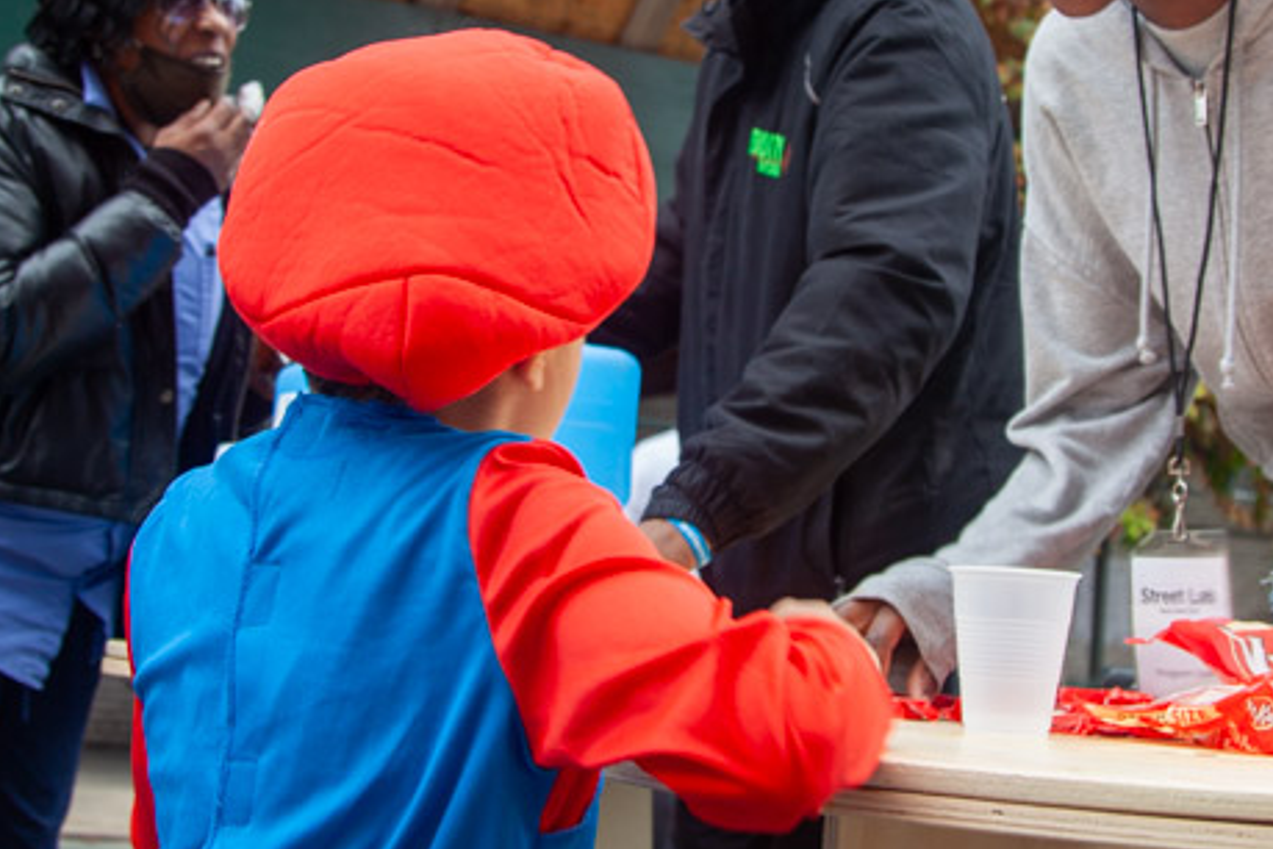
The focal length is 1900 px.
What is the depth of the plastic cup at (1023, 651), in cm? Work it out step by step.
Opposite edges: (1016, 566), (1016, 735)
True span ~ 15.2 cm
Span in pixels = 735 - 566 = 169 px
Distance from the camera = focal length * true span / span in pixels = 1900 * 15.2 / 169 = 170.9 cm
